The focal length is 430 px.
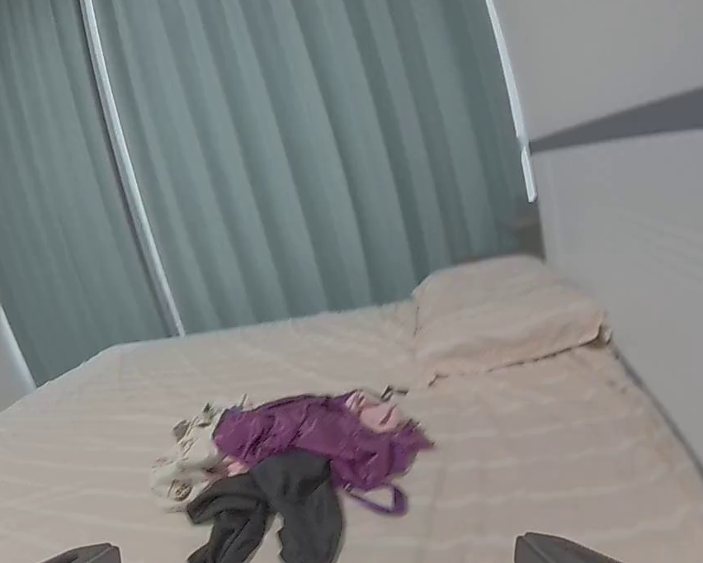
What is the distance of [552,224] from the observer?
3.898ft

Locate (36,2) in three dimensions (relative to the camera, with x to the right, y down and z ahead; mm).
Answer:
(-1737, -1672, 1853)

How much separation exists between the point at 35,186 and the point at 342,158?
6.118ft

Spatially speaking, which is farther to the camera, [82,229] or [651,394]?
[82,229]

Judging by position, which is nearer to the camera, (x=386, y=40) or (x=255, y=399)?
(x=255, y=399)

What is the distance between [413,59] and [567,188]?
3.189ft

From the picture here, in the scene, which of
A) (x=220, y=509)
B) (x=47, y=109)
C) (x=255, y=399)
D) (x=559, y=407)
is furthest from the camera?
(x=47, y=109)

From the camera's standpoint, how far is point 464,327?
92.0 centimetres

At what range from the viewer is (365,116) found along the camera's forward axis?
1.729 meters

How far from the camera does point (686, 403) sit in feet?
1.513

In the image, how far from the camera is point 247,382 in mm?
1104

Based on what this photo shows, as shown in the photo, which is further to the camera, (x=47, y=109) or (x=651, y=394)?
(x=47, y=109)

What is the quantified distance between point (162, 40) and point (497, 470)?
2178mm

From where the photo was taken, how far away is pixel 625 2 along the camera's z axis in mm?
473

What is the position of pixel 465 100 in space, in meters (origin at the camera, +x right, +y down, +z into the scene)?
(0.458, -0.720, 1.643)

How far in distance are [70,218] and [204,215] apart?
0.913 metres

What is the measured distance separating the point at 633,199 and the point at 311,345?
3.099 ft

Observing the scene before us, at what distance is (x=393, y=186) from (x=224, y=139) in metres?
0.788

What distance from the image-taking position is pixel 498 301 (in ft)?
3.259

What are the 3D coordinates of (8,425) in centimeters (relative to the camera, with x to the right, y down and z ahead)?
(-117.8, 47.1, 113.8)

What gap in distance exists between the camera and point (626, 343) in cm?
68.6

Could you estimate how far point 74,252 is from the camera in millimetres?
2200

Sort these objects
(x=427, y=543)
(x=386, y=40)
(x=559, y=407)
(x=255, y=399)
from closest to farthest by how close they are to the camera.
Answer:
(x=427, y=543), (x=559, y=407), (x=255, y=399), (x=386, y=40)
